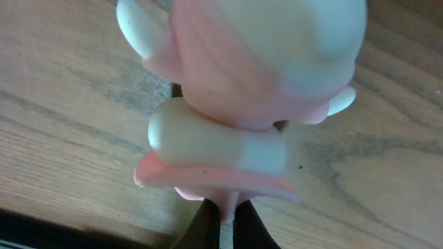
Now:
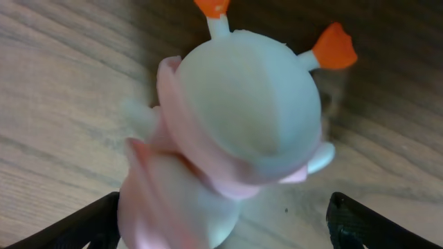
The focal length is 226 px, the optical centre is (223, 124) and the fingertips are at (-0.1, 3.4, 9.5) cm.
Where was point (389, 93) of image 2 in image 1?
[432, 24]
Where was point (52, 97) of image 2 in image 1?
[47, 42]
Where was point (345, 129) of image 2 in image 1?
[371, 71]
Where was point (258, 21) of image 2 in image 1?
out of view
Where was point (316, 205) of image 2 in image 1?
[333, 162]
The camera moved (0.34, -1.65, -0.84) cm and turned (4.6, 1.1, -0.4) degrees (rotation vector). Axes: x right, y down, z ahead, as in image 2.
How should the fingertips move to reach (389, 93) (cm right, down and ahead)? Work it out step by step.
Match in image 1: (432, 24)
Lens distortion: small
Without the rotation = (432, 24) rotated by (-4.6, -1.1, 0.4) degrees = (418, 48)
Parallax in y = 48 - 93 = -45 px
Pixels from centre = 48 - 124 = -76 px
Depth = (focal length * move down - pixels from centre * move ahead) / parallax = (226 * (-1.65) - (-76) * (-0.84)) / (-45) = (-372.9 - 63.84) / (-45) = -436.74 / (-45) = 9.7 cm
Right of the camera = (x - centre x) * depth / focal length = (389 - 223) * 9.7 / 226 = 7.1 cm
Down from the camera = (y - centre y) * depth / focal length = (93 - 124) * 9.7 / 226 = -1.3 cm
From the fingertips = (right, down, depth) - fingertips = (7.1, -1.3, 9.7) - (-0.1, 3.4, 9.5) = (7.2, -4.7, 0.2) cm
Would the fingertips close on that exact spot? no
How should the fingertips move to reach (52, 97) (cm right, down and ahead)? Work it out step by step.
Match in image 1: (47, 42)
Lens distortion: small
Without the rotation = (47, 42) rotated by (-4.6, -1.1, 0.4) degrees = (45, 60)
Parallax in y = 60 - 97 = -37 px
Pixels from centre = 60 - 124 = -64 px
Depth = (focal length * move down - pixels from centre * move ahead) / parallax = (226 * (-1.65) - (-64) * (-0.84)) / (-37) = (-372.9 - 53.76) / (-37) = -426.66 / (-37) = 11.5 cm
Right of the camera: about -8.9 cm
Down from the camera: about -1.4 cm
From the fingertips = (right, down, depth) - fingertips = (-8.9, -1.4, 11.5) - (-0.1, 3.4, 9.5) = (-8.8, -4.8, 2.0) cm
Would the fingertips close on that exact spot? no
